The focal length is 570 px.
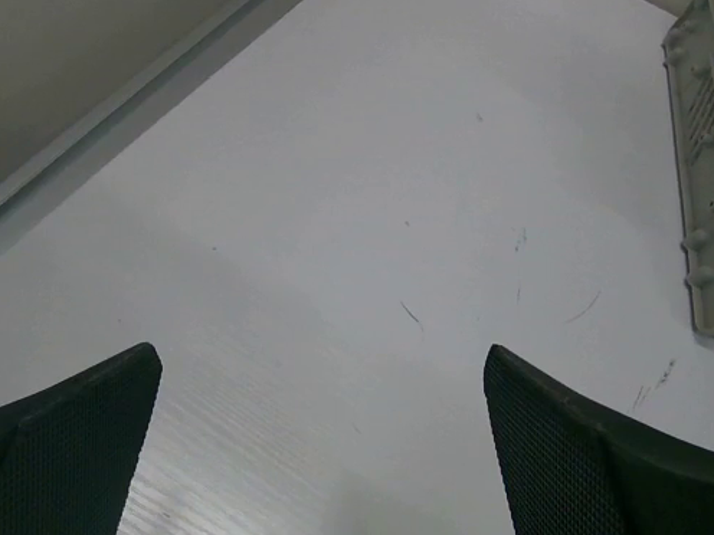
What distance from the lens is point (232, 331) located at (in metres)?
0.258

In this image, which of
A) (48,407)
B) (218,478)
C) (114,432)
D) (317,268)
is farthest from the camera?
(317,268)

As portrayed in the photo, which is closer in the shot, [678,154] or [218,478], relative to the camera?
[218,478]

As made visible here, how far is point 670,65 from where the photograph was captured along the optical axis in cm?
45.9

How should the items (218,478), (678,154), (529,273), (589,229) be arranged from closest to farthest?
(218,478) → (529,273) → (589,229) → (678,154)

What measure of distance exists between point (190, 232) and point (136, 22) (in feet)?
0.587

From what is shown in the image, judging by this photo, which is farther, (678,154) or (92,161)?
(678,154)

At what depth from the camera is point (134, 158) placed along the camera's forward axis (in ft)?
0.986

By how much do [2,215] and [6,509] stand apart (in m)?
0.244

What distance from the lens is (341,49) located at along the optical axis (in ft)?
1.289

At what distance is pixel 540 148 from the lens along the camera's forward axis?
0.382 metres

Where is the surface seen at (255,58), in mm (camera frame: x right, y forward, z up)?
(-66, 368, 135)

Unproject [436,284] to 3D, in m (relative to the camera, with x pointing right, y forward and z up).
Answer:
(0.042, 0.300, -0.009)

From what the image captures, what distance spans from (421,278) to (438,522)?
0.122 meters

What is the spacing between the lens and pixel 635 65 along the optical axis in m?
0.469

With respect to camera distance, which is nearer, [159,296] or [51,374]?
[51,374]

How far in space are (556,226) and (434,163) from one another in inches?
3.27

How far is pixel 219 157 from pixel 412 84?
15.0cm

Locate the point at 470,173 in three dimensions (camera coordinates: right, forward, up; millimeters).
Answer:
(69, 353, 58)

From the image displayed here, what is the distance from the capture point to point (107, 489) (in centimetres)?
11.4

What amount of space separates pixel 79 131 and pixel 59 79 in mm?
38

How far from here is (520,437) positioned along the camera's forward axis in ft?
0.373

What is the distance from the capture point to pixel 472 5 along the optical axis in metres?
0.463
